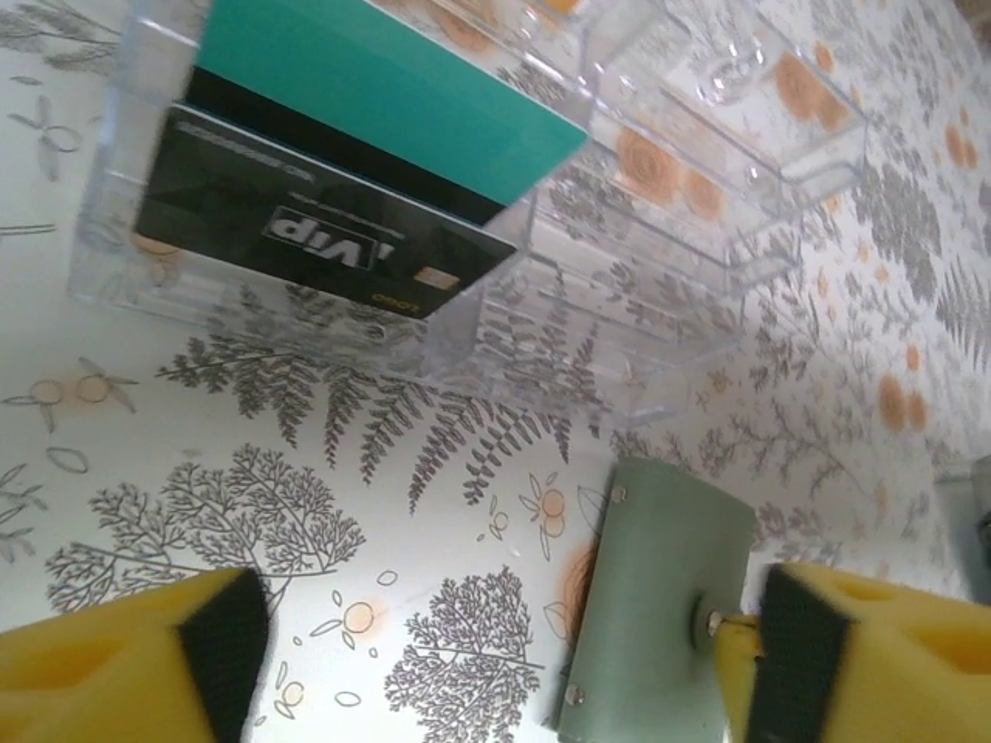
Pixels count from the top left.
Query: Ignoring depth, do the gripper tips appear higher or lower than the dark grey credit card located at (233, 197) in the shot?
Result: Lower
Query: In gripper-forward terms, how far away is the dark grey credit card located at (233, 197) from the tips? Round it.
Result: About 3in
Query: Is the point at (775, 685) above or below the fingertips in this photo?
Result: Below
